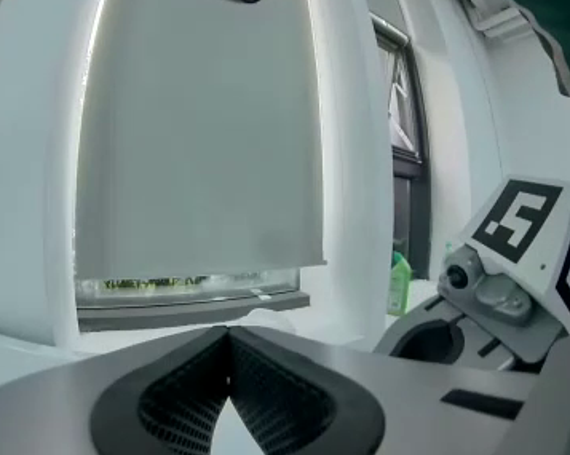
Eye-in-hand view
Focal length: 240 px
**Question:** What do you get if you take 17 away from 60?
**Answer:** 43

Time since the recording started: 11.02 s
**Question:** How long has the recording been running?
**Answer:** 11.02 s

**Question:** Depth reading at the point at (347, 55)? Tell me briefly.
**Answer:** I'd estimate 71.1 cm.

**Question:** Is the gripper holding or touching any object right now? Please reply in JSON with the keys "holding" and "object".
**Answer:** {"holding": false, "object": null}

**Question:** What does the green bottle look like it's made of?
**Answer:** Plastic, by the look of it

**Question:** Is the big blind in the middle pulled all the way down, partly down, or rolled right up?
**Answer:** It is pulled most of the way down, leaving a narrow gap at the bottom.

